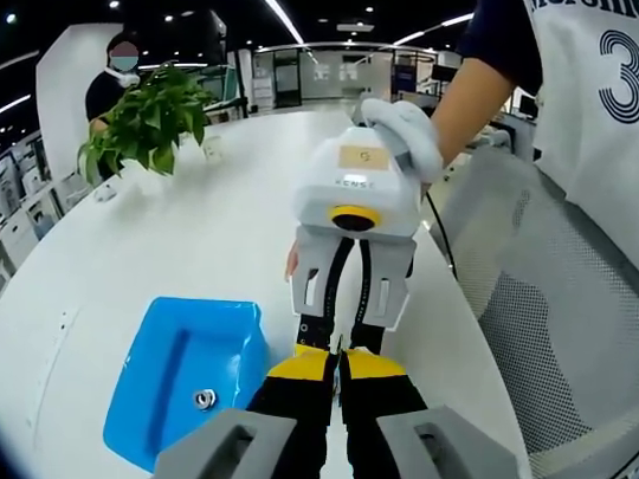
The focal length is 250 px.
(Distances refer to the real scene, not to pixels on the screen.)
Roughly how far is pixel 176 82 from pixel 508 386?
0.848 meters

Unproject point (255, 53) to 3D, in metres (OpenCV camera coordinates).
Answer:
(-1.724, -4.726, 4.937)

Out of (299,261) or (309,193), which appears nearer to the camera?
(309,193)

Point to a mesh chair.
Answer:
[543,332]

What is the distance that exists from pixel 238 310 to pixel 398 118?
0.644 feet

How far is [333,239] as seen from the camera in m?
0.176

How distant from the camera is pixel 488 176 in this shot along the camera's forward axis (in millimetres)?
285

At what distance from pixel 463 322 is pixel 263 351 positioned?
0.210 metres

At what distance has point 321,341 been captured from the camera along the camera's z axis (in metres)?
0.164

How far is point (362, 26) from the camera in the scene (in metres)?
4.037

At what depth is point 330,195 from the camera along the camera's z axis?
120mm

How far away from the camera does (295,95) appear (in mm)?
5590

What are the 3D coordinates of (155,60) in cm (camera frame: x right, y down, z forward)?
(-363.2, -383.4, 346.3)

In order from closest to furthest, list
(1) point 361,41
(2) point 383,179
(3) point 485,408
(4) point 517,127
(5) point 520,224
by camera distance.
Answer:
(2) point 383,179 → (3) point 485,408 → (5) point 520,224 → (4) point 517,127 → (1) point 361,41

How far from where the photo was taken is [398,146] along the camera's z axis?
0.125m

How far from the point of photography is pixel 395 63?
4.872 m

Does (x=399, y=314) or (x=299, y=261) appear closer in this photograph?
(x=399, y=314)

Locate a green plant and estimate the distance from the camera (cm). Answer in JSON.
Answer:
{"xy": [147, 120], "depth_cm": 39.4}

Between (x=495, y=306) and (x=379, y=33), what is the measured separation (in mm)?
6568
